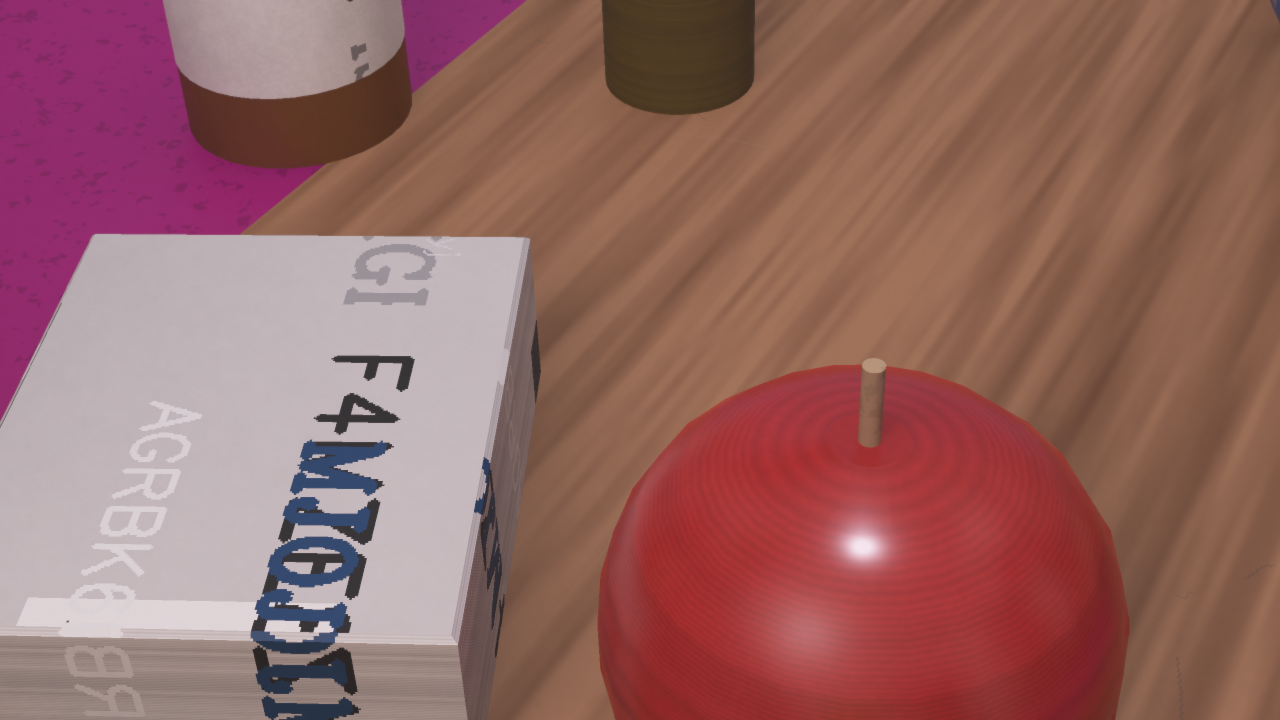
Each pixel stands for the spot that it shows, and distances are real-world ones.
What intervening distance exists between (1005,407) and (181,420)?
4.88 inches

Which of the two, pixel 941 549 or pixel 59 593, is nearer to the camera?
pixel 941 549

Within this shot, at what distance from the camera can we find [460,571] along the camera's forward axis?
0.23 meters

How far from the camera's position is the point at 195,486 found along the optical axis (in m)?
0.24

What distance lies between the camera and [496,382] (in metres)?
0.26

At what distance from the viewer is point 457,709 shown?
22.6 centimetres

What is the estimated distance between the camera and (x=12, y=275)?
0.33 m

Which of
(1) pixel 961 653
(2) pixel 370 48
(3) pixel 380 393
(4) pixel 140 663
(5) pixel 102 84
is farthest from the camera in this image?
(5) pixel 102 84

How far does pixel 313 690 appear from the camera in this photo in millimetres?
226

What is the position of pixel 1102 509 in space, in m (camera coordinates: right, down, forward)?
(0.067, 0.022, 0.272)

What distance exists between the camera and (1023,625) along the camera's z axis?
0.19 meters

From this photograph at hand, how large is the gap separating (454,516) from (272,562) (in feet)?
0.07

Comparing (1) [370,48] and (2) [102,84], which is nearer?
(1) [370,48]

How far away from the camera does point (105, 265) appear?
28.0 cm

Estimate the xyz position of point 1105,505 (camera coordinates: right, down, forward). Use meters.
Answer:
(0.067, 0.021, 0.273)

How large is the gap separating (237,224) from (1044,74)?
158 mm

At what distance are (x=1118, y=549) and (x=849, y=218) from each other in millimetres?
89

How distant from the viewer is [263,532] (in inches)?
9.21

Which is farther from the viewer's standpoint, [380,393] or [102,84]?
[102,84]

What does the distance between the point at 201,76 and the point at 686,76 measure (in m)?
0.09

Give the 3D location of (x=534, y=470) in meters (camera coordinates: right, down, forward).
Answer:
(-0.016, 0.017, 0.282)

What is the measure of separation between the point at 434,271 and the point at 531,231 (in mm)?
57

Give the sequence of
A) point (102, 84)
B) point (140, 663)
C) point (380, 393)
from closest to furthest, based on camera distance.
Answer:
point (140, 663) → point (380, 393) → point (102, 84)
